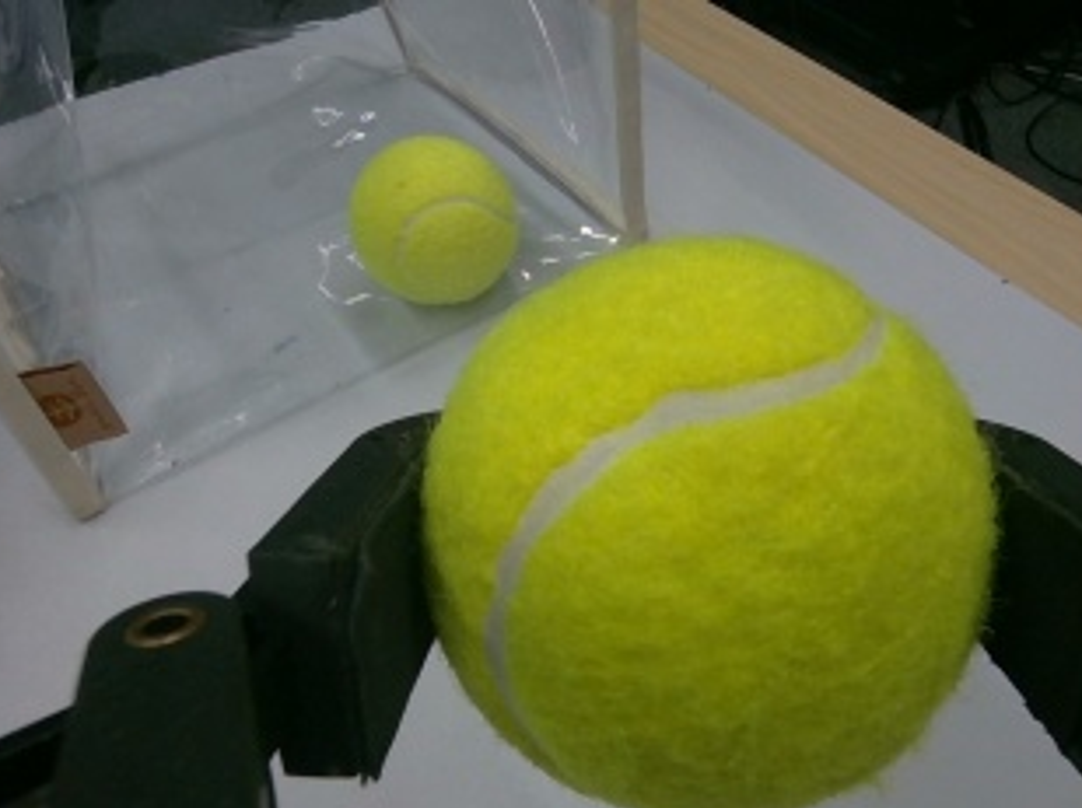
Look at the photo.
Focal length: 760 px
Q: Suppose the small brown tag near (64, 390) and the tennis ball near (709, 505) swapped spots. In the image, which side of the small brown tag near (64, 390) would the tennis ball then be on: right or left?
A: left
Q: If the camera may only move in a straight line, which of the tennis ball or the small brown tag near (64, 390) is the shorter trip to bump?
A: the tennis ball
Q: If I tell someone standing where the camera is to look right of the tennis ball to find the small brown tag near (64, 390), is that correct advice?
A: no
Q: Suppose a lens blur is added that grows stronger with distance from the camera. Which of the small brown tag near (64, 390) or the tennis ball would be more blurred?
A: the small brown tag
